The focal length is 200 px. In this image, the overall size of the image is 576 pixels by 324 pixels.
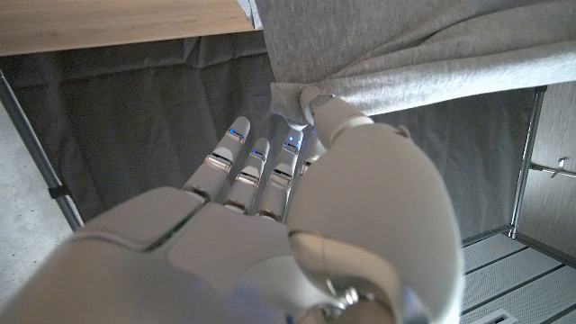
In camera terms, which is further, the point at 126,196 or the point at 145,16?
the point at 126,196

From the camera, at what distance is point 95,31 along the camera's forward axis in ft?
1.18

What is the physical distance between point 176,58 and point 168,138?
17.7 cm

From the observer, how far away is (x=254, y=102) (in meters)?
0.53

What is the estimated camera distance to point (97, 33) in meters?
0.37

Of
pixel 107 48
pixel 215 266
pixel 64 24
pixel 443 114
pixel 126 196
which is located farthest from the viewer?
pixel 443 114

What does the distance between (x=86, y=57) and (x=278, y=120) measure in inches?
17.41

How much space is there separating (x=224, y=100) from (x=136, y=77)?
19.8 cm

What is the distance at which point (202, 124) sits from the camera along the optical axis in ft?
1.69

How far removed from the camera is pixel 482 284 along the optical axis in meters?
1.36

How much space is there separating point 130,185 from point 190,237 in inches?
23.48

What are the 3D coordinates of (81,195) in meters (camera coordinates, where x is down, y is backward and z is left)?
(0.067, -0.507, 0.516)

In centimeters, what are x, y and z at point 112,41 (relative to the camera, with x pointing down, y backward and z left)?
(-24.1, -41.6, 35.8)

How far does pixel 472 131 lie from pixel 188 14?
957 mm

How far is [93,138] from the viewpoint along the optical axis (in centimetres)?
47.7

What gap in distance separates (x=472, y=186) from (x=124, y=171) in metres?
1.19

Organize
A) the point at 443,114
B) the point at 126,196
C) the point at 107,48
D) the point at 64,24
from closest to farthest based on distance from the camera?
the point at 64,24
the point at 107,48
the point at 126,196
the point at 443,114

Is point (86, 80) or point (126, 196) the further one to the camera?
point (126, 196)

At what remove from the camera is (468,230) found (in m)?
0.84

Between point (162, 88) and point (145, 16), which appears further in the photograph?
point (162, 88)

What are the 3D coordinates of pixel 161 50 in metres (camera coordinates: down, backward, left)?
(-0.248, -0.460, 0.284)

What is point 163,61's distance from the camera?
0.47 metres

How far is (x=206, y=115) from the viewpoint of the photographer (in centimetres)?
51.2
